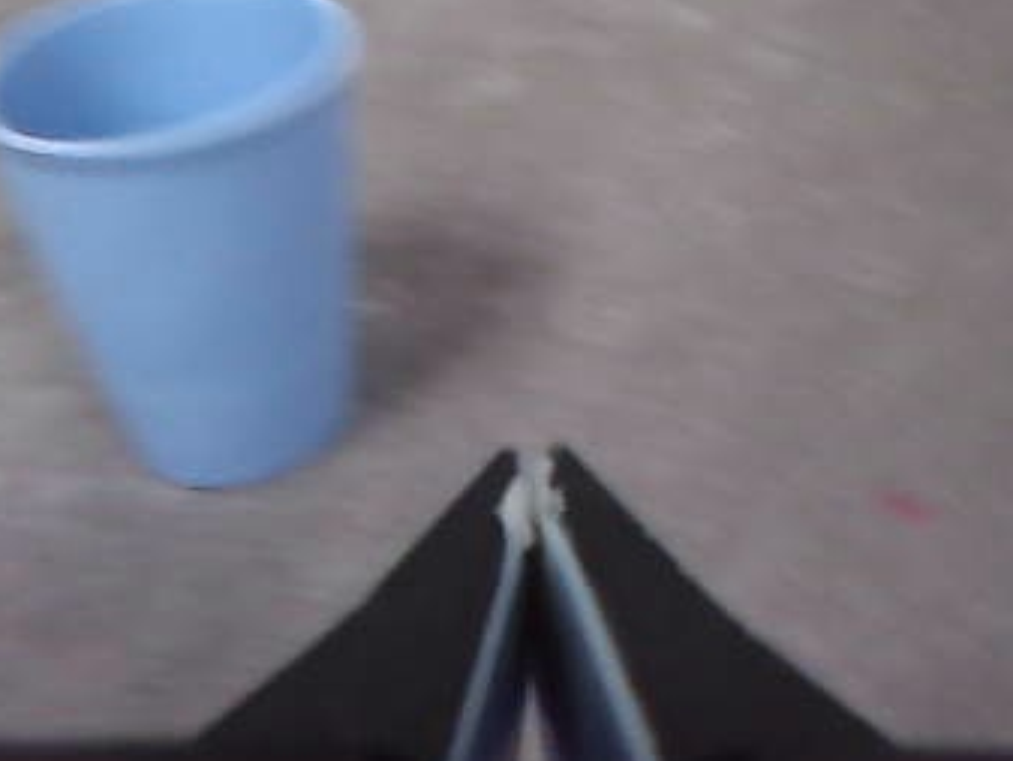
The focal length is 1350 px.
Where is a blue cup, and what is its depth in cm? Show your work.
Position in the image: (181, 314)
Opposite edges: (22, 231), (353, 231)
Span in pixels = 353 - 22 = 331 px
True span ≈ 7.2 cm
Distance from the camera = focal length × true span / span in pixels = 1350 × 7.2 / 331 = 29.4 cm
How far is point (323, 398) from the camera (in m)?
0.334
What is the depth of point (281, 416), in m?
0.325
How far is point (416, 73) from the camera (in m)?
0.511
